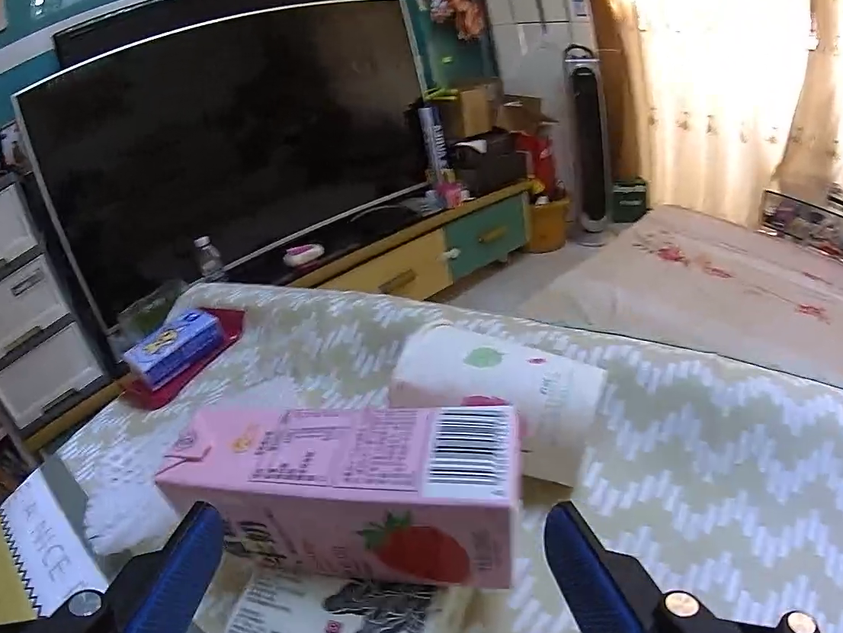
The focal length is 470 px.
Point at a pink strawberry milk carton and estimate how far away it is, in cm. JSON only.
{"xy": [342, 490], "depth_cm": 12.6}
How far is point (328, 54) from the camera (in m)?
1.352
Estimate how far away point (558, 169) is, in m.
1.983
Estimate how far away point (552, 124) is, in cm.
185.2
